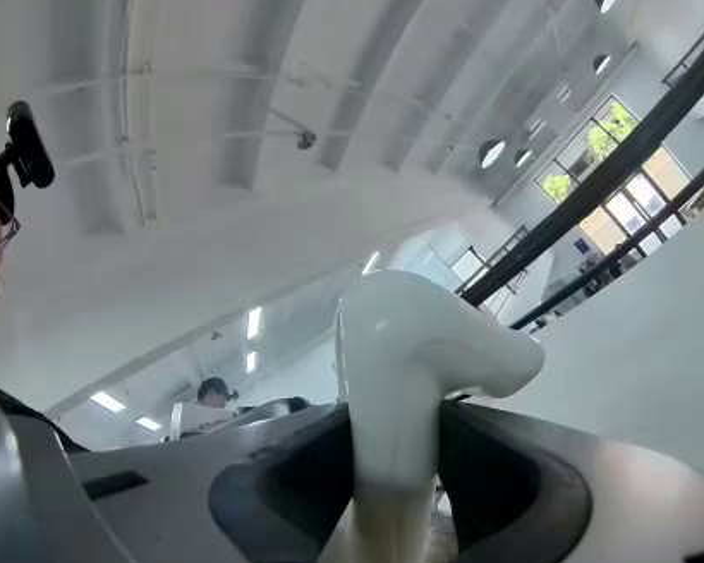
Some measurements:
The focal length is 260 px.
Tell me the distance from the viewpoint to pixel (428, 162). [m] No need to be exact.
About 6.17 m.
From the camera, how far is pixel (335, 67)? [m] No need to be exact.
About 3.02 m.
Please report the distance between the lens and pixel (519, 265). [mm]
About 863 mm.
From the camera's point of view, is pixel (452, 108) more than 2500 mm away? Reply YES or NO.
YES.
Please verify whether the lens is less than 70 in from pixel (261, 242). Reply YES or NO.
NO.
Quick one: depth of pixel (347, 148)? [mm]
About 4316 mm.
